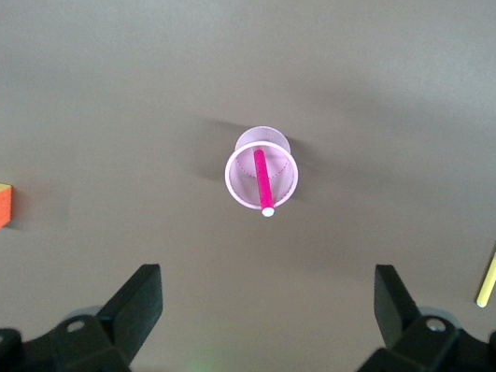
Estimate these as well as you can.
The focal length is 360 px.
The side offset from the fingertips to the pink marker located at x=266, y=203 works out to 2cm left.
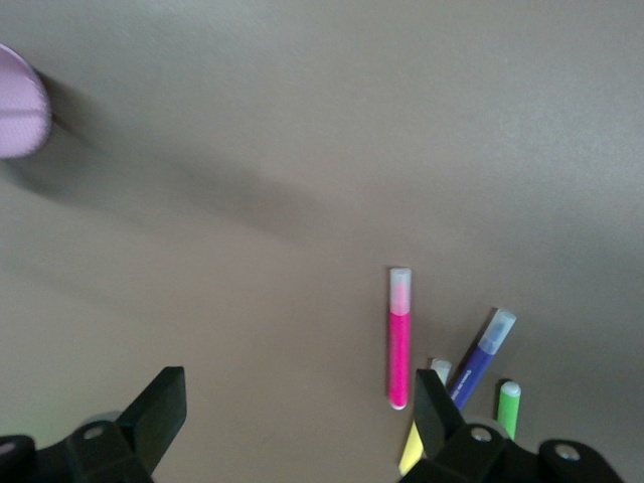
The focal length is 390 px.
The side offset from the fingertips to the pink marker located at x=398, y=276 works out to 7cm right.
